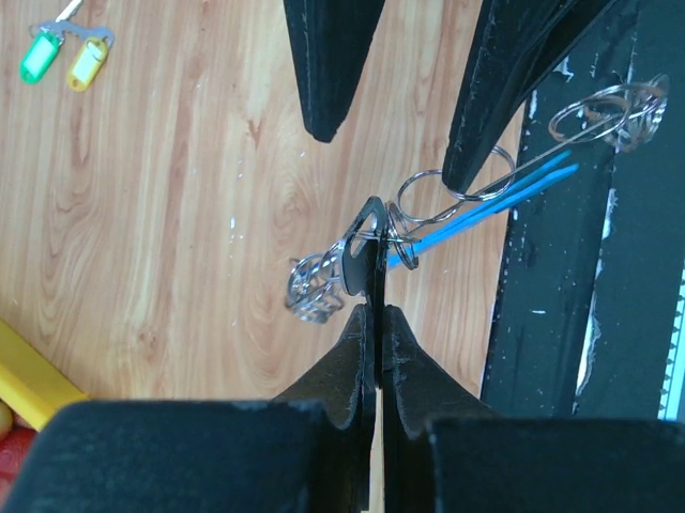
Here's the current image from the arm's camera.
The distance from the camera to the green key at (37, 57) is 41.8 cm.
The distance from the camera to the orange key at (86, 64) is 40.7 cm.
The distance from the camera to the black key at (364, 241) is 11.8 cm.
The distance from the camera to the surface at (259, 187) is 37.3 cm.
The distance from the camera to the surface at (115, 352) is 40.7 cm.
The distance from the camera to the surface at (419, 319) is 34.2 cm.
